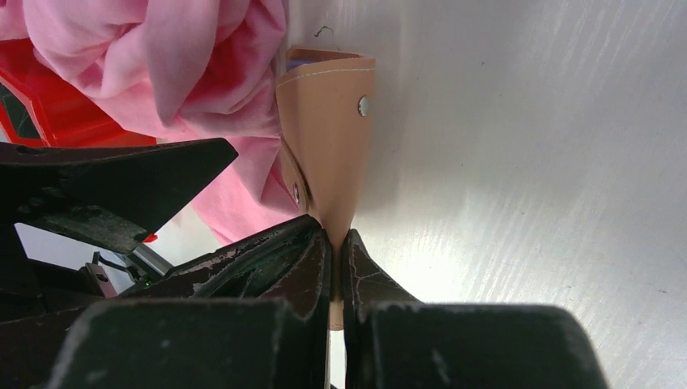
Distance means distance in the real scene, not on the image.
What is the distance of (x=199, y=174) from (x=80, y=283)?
2.77 inches

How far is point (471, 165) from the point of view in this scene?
0.471 feet

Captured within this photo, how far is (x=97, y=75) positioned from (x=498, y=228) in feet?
0.770

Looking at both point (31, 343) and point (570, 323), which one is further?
point (31, 343)

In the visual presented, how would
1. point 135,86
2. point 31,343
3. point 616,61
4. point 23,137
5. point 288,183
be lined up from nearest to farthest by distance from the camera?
point 31,343
point 616,61
point 288,183
point 135,86
point 23,137

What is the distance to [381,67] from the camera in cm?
14.8

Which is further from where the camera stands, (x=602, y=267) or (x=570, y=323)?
(x=602, y=267)

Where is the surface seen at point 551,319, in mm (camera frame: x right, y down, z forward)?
(20, 12, 33)

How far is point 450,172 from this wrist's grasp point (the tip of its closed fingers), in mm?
55

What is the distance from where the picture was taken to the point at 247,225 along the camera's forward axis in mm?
270

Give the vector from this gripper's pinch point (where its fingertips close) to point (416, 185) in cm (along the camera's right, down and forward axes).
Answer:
(3.7, -2.1, 1.6)

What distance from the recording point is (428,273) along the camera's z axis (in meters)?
0.186

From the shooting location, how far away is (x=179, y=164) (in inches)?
6.42

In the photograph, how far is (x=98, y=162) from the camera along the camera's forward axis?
0.138m

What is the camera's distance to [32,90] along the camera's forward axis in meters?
0.222

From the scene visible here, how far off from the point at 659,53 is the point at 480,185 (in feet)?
0.222

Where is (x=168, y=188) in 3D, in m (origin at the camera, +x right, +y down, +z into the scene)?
(-0.082, -0.004, 0.165)

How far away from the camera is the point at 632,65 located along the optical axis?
0.100m

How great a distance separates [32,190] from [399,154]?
14.5cm

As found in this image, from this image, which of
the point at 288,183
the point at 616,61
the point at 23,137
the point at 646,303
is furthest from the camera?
the point at 23,137

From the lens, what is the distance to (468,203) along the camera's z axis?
0.500 ft

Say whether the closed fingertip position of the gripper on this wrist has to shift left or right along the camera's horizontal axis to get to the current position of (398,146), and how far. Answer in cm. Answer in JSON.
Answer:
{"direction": "right", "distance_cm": 2.8}

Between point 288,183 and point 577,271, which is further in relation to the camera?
point 288,183

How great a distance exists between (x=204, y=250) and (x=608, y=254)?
0.341 meters

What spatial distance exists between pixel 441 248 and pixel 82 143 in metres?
0.255

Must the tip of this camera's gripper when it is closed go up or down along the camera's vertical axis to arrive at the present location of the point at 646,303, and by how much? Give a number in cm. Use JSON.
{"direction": "down", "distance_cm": 2.3}

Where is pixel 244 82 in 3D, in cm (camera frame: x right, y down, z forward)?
(-4.6, -5.3, 16.4)
